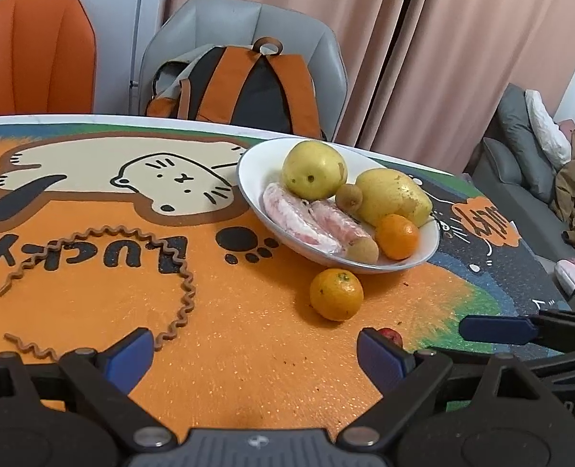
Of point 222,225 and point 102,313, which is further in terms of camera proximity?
point 222,225

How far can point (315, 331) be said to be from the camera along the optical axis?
0.836 ft

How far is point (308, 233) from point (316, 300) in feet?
0.210

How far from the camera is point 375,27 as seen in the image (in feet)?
4.500

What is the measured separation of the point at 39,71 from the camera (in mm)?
696

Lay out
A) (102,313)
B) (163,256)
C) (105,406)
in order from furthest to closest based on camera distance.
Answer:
(163,256), (102,313), (105,406)

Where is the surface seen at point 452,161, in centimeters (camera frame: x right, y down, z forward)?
(101.5, -44.6, 198.7)

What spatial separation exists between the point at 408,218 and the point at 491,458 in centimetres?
30.5

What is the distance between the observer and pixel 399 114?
1.678m

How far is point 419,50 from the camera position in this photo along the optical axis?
4.750 feet

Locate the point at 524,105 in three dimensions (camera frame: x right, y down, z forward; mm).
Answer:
(1511, -817, 1783)

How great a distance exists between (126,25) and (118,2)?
7.8cm

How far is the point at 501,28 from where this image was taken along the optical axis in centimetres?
142.1

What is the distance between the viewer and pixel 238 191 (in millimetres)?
365

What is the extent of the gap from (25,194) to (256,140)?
299mm

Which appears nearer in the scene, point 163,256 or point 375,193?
point 163,256

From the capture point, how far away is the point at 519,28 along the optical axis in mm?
1435

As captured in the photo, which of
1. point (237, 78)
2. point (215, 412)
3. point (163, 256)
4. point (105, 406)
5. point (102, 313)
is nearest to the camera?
point (105, 406)

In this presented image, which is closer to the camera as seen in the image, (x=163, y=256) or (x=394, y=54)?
(x=163, y=256)

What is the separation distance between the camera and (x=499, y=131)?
189.9 centimetres

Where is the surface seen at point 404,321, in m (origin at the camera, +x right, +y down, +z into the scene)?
(0.101, 0.074, 0.287)

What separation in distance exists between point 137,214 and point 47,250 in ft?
0.294

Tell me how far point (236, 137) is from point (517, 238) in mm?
462
